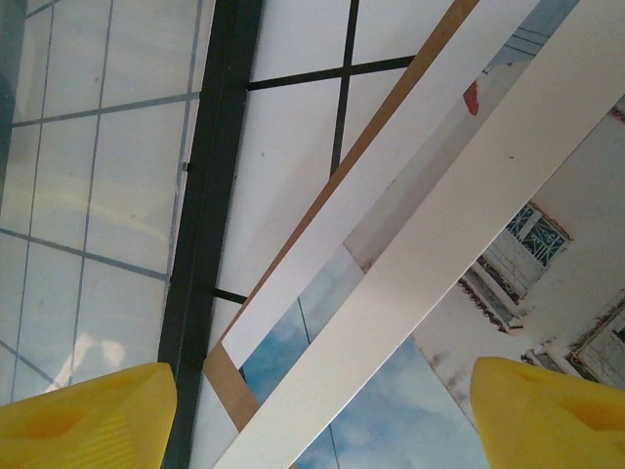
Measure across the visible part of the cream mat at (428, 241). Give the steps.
Physical size ~ 2.5 cm
Edges: (406, 224), (465, 271)
Size in pixels = sqrt((465 - 406)**2 + (271 - 224)**2) = 75 px
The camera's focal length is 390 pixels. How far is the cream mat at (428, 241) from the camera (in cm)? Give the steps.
Distance from the camera = focal length * physical size / size in pixels = 390 * 2.5 / 75 = 13.0 cm
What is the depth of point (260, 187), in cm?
17.5
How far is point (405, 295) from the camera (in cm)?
13.2
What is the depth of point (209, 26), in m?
0.20
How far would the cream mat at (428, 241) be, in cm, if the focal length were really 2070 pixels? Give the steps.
Distance from the camera = focal length * physical size / size in pixels = 2070 * 2.5 / 75 = 69.0 cm
